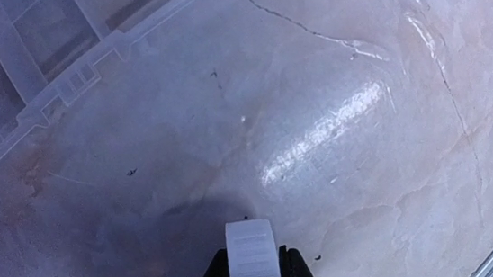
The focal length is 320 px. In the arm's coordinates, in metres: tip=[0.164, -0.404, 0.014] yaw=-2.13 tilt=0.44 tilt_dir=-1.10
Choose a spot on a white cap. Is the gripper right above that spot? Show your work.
White cap: at (251, 247)
Spot straight below the gripper: (257, 261)
Offset right in the picture ≈ -0.005 m
Offset up in the picture ≈ 0.015 m
Picture right, in the arm's axes = (cos(yaw), sin(yaw)) = (cos(-2.13), sin(-2.13)) = (-0.531, -0.848)
Picture up, in the arm's axes = (-sin(yaw), cos(yaw)) = (0.848, -0.531)
Move = offset right * picture right + offset up * picture up = -0.005 * (-0.531, -0.848) + 0.015 * (0.848, -0.531) = (0.015, -0.004) m
Goal = tip + move = (0.164, -0.404) + (0.015, -0.004) = (0.179, -0.408) m
Length of the move = sqrt(0.015^2 + (-0.004)^2) = 0.016 m
Lined up (within 0.02 m)? 0.016 < 0.02, so yes
